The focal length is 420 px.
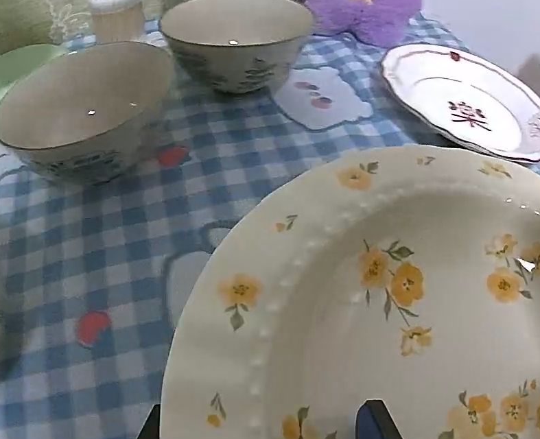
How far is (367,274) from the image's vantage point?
13.3cm

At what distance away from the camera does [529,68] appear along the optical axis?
0.679m

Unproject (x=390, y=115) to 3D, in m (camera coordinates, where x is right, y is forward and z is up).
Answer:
(0.102, 0.346, 0.092)

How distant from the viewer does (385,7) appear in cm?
40.4

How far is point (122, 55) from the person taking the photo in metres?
0.288

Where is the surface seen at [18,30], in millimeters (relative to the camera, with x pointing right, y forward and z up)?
(-295, 408, 245)

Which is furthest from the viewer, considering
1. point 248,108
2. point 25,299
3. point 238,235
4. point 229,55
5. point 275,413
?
point 248,108

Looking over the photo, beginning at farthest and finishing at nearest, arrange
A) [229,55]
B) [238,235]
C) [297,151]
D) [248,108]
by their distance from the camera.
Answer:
[248,108] → [297,151] → [229,55] → [238,235]

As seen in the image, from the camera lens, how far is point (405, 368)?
12.6 cm

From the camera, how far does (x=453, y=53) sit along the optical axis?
0.389 m

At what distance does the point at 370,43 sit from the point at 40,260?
1.285 feet

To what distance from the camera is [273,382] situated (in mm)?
101

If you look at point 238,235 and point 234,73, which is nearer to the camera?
point 238,235

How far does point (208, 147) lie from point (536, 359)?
25.6cm

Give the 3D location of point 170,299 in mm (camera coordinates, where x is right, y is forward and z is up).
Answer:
(-56, 231, -44)

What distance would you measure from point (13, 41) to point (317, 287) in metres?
0.503

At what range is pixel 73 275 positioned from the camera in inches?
9.40

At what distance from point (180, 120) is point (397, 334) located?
26.3 centimetres

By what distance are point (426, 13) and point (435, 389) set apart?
22.07 inches

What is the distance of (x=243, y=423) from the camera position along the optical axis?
9.2 cm

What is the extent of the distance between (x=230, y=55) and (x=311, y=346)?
23.5cm

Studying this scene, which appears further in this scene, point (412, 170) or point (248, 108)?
point (248, 108)
